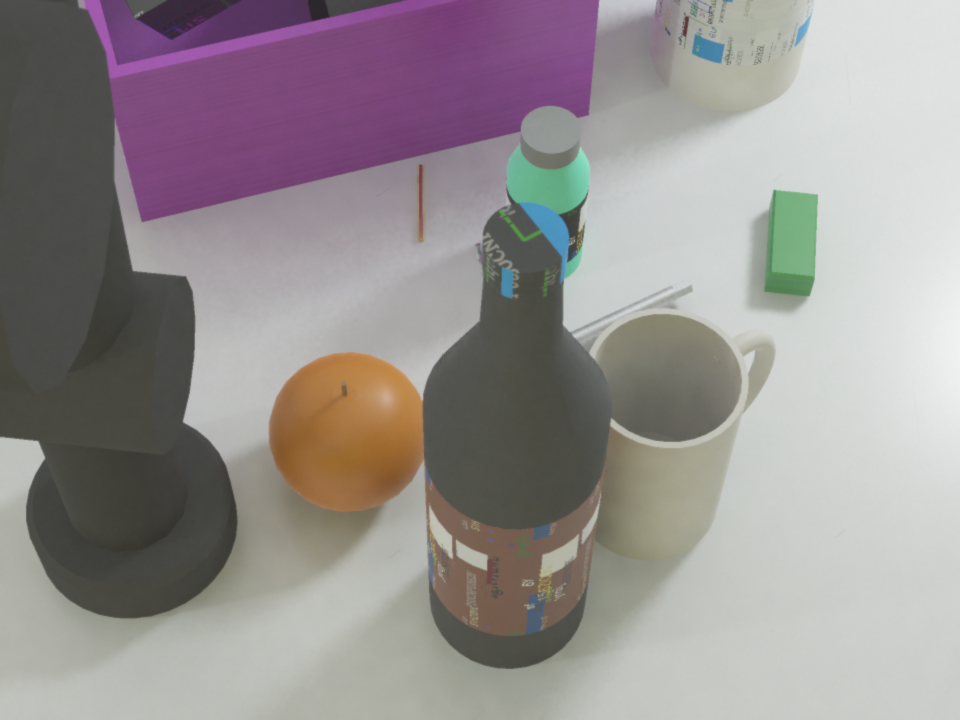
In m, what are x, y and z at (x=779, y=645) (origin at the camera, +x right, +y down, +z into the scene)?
(0.144, 0.137, 0.878)

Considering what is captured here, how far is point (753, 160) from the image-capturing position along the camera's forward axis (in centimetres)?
103.1

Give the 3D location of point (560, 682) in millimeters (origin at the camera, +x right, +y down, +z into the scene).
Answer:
(38, 153, 867)

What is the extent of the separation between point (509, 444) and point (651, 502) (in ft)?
0.547

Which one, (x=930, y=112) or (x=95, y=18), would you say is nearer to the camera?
(x=95, y=18)

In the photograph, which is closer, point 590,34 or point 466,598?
point 466,598

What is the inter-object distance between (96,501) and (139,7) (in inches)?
10.50

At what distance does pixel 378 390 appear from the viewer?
869mm

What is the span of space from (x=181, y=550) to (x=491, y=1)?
32.1 cm

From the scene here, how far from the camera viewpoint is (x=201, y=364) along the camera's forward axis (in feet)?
3.142

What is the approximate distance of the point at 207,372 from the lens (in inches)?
37.61

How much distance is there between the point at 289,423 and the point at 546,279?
0.268 meters

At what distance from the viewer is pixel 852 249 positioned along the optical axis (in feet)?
3.279

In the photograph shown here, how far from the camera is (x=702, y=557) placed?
0.902 m

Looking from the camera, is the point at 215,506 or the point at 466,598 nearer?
the point at 466,598

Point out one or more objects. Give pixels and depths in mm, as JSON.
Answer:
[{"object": "mug", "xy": [671, 401], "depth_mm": 904}]

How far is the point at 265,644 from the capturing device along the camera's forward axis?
2.874ft

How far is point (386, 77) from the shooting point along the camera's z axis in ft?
3.168
